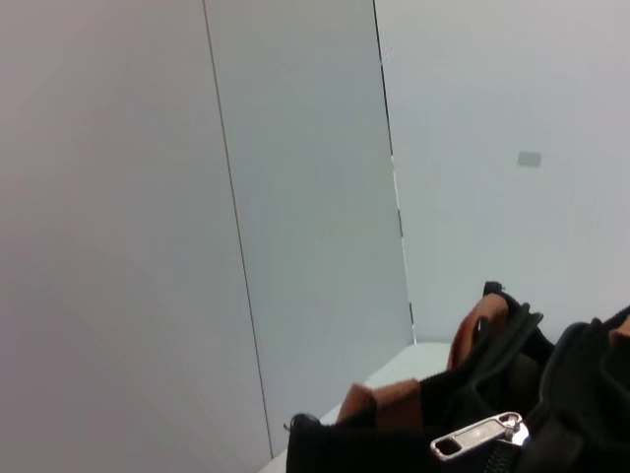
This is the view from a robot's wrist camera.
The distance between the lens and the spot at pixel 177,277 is 53.5 centimeters.
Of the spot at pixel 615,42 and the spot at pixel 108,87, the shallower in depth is the spot at pixel 108,87.
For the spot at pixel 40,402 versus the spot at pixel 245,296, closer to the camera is the spot at pixel 40,402.
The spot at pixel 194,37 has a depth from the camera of 56.6 centimeters.
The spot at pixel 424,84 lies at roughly 87.6 centimeters from the camera.
